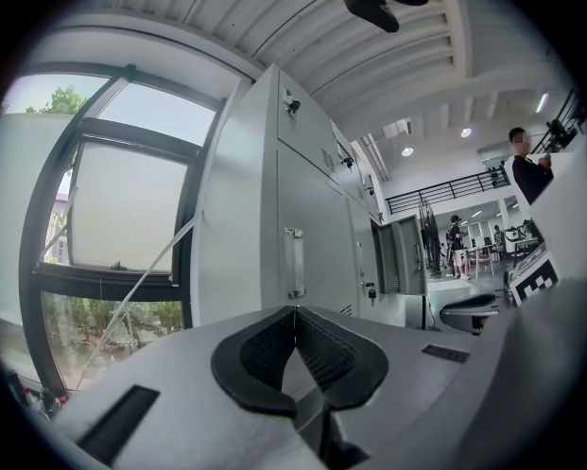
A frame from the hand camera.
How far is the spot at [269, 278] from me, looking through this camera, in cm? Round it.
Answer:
18 centimetres
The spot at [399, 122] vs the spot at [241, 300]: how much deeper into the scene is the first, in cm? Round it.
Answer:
299 centimetres
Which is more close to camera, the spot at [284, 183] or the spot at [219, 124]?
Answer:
The spot at [284, 183]
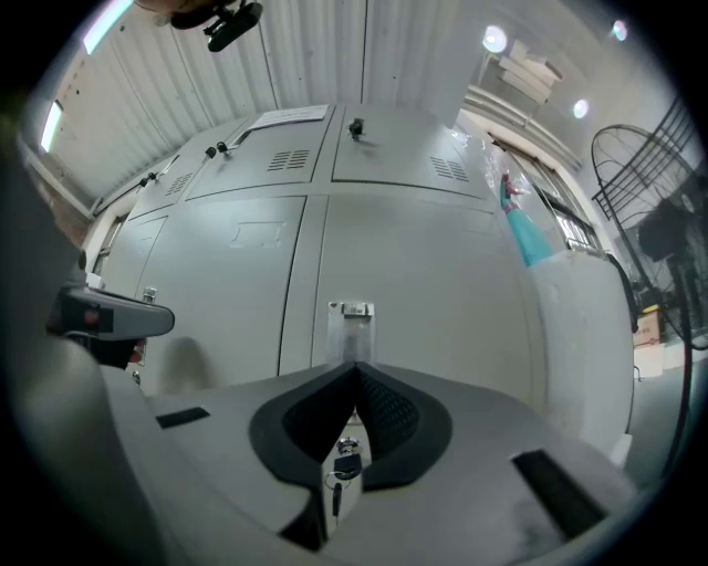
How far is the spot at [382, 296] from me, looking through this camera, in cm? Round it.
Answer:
16 centimetres
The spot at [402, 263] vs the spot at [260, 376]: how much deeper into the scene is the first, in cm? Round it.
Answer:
5 centimetres
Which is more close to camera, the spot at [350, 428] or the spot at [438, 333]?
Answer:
The spot at [350, 428]
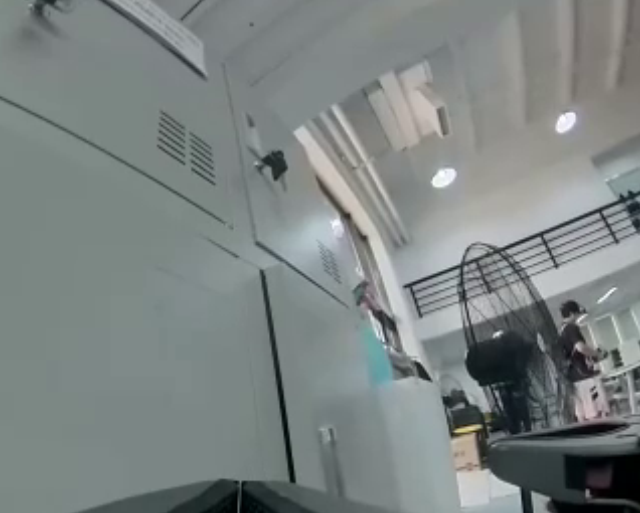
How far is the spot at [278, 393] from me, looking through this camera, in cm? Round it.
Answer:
22 centimetres
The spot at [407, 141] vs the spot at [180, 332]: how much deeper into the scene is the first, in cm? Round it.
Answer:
505 centimetres
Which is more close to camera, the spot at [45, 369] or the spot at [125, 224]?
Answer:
The spot at [45, 369]
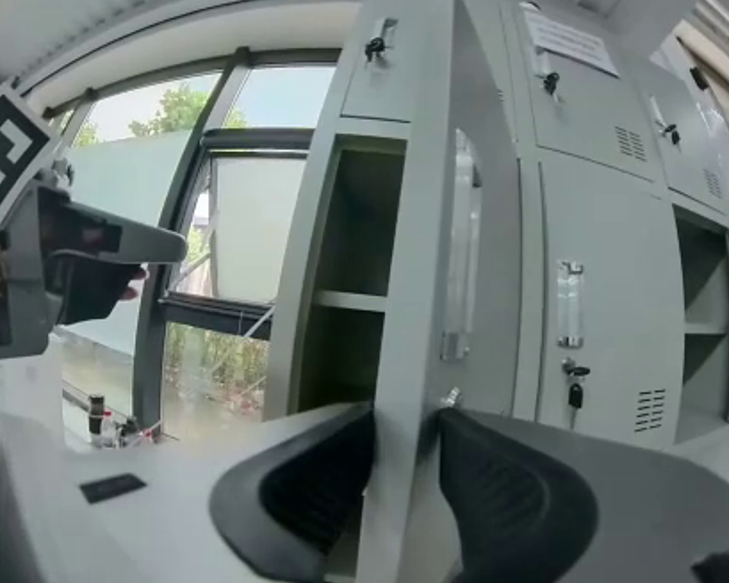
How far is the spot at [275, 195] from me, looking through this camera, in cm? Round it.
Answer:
127 centimetres
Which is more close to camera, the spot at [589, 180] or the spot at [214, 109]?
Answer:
The spot at [589, 180]
